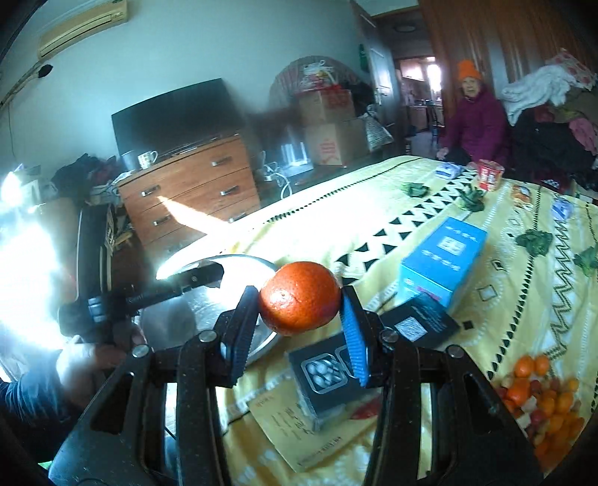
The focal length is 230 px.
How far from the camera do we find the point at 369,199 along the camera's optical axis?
2.510ft

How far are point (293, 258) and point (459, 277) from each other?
0.395 meters

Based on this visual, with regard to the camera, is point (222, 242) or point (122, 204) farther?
point (122, 204)

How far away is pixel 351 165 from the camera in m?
1.687

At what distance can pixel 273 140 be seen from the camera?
1.685 meters

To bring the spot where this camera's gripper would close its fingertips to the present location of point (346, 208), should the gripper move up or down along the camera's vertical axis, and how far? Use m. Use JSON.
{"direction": "up", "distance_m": 0.134}

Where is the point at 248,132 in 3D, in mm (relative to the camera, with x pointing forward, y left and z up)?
(1561, 345, 783)

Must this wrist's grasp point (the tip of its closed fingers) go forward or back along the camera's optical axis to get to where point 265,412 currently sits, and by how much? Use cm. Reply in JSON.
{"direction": "forward", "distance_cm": 9.1}

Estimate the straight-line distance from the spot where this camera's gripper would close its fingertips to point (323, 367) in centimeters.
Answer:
10.2

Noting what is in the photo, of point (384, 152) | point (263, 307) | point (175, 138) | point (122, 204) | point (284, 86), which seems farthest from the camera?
point (384, 152)

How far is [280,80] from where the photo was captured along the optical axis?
1.614m

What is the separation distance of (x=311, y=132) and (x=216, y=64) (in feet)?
3.132

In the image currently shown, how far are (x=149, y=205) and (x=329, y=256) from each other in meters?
1.040

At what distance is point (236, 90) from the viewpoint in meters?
1.462

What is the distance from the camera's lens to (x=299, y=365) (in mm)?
188

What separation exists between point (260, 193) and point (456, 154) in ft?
4.601

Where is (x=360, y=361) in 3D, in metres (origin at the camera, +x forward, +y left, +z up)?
(0.073, -0.024, -0.045)

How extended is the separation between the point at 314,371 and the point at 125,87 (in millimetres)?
1857

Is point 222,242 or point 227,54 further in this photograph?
point 227,54

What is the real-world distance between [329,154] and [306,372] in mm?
1682

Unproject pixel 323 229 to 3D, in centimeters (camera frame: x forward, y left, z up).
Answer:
(65.6, -8.1, 2.4)

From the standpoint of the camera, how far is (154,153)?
3.382ft

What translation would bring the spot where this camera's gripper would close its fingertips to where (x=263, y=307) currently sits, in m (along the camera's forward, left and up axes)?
(-0.023, 0.016, 0.003)

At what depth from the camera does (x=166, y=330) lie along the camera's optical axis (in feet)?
1.169

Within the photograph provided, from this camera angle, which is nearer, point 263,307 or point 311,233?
point 263,307

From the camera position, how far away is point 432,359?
0.062 m

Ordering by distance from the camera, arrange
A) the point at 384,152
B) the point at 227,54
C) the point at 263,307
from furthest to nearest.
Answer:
the point at 384,152
the point at 227,54
the point at 263,307
